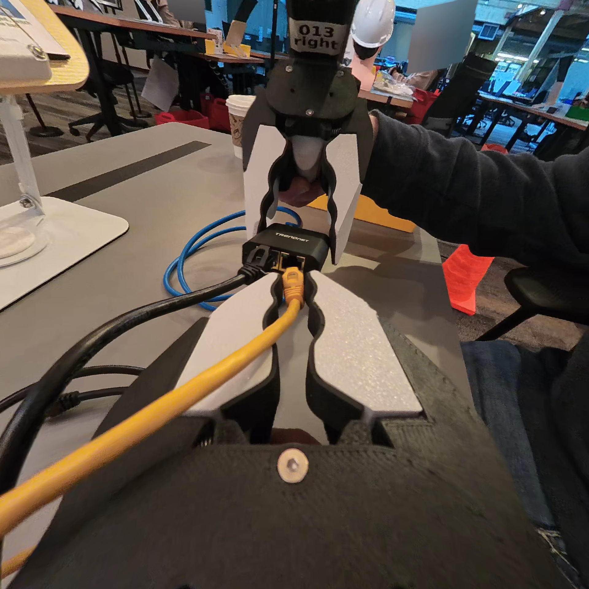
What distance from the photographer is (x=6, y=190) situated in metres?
0.373

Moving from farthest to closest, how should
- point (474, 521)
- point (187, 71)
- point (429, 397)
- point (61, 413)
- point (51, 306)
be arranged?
point (187, 71) → point (51, 306) → point (61, 413) → point (429, 397) → point (474, 521)

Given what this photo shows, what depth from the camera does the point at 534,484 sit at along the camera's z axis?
0.204 meters

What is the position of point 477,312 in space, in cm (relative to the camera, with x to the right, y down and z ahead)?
(104.4, 10.1, 141.0)

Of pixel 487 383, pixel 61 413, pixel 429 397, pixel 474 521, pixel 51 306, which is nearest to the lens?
pixel 474 521

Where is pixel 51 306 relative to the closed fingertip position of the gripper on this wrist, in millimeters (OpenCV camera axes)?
(-243, 22, 103)

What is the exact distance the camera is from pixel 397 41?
4.640 meters

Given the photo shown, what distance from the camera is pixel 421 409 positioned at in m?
0.063

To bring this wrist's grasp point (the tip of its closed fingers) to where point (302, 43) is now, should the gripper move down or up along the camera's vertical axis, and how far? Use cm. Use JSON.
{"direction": "up", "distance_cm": 17.5}

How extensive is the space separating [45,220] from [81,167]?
198 mm

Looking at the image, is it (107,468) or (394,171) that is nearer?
(107,468)

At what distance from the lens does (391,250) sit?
16.00 inches

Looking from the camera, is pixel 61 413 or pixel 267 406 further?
pixel 61 413

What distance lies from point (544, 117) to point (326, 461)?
14.811 feet

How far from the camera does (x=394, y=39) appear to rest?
466.9cm

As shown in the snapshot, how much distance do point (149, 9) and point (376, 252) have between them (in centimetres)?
287.4

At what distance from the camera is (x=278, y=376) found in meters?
0.077

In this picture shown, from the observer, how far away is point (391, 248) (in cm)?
41.1

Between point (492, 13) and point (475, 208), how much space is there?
7981 millimetres

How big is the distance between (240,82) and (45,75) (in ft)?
13.734

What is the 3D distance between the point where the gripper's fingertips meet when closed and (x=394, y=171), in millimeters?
219

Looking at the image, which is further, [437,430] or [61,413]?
[61,413]

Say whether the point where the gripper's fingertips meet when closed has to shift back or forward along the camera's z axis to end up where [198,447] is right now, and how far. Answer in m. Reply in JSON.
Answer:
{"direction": "back", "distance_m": 0.085}

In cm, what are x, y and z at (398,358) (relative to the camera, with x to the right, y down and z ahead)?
(3.2, 2.0, 7.7)

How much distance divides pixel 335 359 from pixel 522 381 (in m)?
0.322

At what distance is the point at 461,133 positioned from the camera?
4.948 metres

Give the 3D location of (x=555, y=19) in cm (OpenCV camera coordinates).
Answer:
(492.2, -518.8, 466.7)
